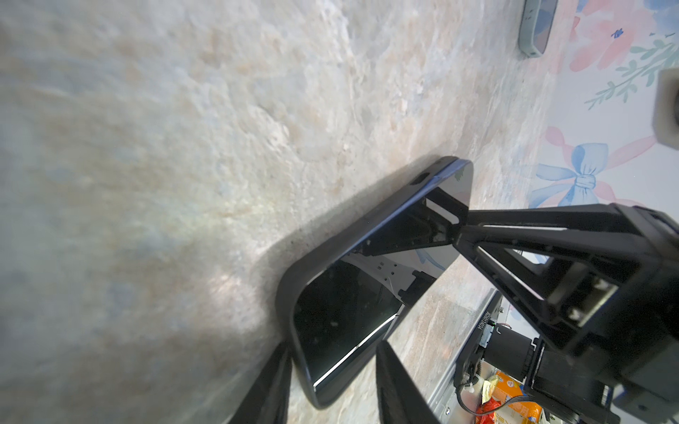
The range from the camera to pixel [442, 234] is 14.7 cm.
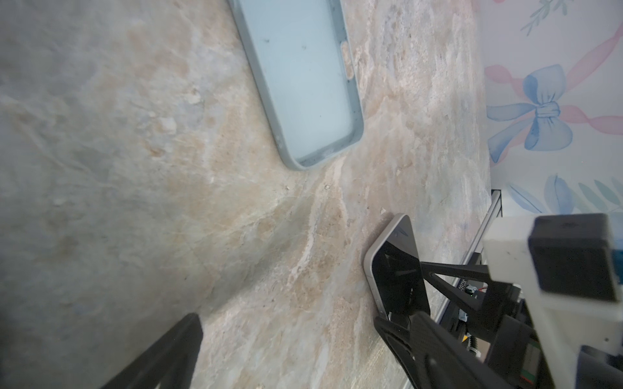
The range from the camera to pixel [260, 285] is 12.4 cm.
